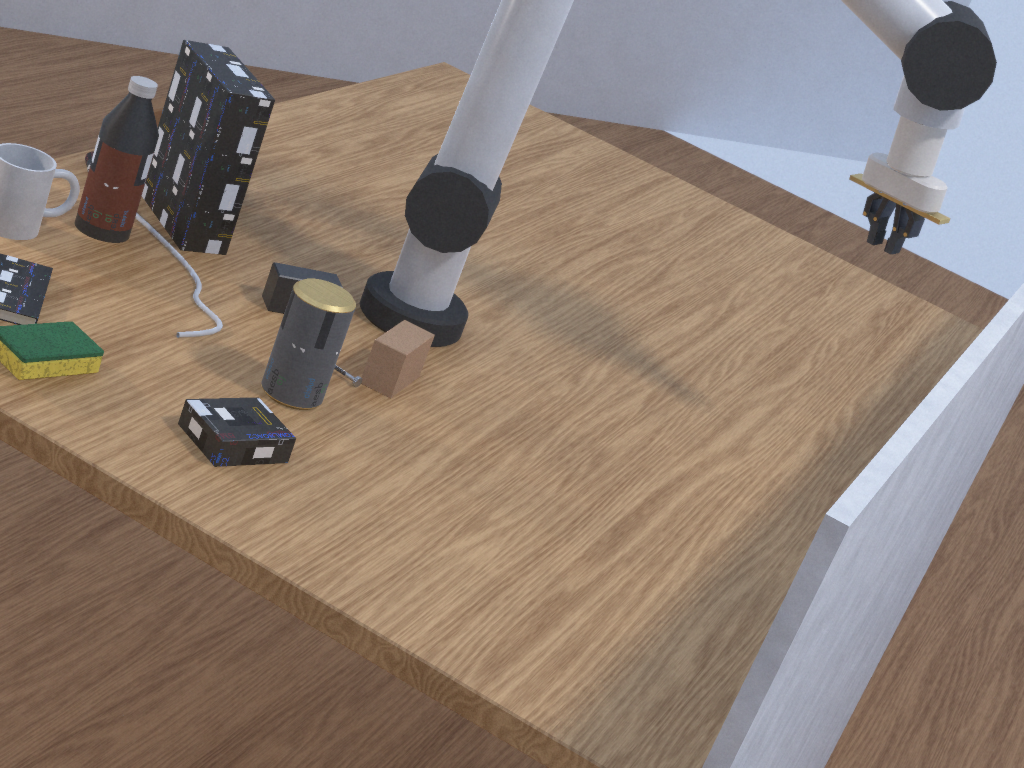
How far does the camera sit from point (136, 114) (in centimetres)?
213.8

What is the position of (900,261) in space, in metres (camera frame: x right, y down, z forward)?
(1.232, -0.389, 6.187)

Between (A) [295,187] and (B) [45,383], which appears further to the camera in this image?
(A) [295,187]

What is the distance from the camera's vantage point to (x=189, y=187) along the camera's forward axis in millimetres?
2228

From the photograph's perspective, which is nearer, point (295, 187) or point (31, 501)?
point (295, 187)

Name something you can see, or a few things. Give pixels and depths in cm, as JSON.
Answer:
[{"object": "bottle", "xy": [120, 166], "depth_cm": 215.1}]

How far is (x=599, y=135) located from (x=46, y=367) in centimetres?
451.8

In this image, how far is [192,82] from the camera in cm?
223.8

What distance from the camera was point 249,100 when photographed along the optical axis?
2177 millimetres

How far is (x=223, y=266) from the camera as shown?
2.243 meters

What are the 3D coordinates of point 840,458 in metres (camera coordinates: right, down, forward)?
(0.400, 0.091, 2.378)

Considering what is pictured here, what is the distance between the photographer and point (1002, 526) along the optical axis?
4.593 m

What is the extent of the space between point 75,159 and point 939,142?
1026mm

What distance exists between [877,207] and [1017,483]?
9.367ft

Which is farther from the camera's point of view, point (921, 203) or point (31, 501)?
point (31, 501)

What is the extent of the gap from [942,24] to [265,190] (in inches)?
35.67

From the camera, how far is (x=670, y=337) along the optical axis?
2535 mm

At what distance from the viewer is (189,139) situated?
7.334 ft
